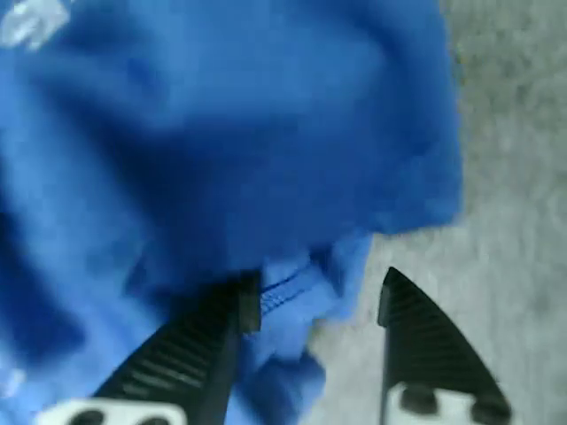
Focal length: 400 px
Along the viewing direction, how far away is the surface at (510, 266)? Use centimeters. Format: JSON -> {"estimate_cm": 15.2}
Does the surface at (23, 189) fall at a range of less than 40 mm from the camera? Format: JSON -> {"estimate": false}
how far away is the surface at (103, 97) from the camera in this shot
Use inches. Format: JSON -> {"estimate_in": 2.9}
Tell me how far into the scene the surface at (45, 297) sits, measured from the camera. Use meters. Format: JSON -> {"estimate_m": 0.090}
